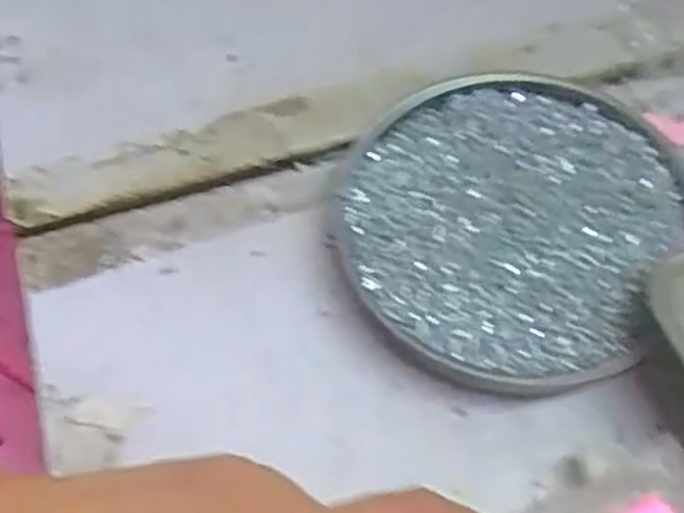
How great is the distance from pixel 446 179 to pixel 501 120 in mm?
39

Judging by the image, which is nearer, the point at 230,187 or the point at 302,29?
the point at 230,187

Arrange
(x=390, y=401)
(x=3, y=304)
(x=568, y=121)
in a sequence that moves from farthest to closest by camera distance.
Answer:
1. (x=3, y=304)
2. (x=568, y=121)
3. (x=390, y=401)

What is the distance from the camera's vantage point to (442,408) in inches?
12.18

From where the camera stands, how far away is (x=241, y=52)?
0.390m

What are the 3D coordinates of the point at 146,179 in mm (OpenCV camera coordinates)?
(-83, -32, 358)

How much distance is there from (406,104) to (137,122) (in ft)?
0.383

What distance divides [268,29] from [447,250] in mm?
148

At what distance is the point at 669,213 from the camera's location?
1.052ft

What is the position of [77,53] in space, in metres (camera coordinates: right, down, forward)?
(-0.122, -0.094, 0.392)

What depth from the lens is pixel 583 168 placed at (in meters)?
0.332

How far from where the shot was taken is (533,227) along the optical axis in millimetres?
324

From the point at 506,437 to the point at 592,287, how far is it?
0.207ft

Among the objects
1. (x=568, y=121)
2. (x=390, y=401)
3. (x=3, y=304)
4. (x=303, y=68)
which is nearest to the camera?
(x=390, y=401)

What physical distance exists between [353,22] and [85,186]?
146 millimetres

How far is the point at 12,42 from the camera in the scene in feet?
1.308

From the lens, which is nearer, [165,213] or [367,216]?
[367,216]

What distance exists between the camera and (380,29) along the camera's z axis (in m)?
0.396

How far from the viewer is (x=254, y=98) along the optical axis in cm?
37.8

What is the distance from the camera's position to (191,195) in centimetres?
35.8

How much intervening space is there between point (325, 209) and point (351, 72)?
75mm

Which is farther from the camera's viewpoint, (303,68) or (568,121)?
(303,68)

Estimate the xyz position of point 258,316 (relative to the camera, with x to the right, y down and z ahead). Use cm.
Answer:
(-3.3, 2.3, 33.0)
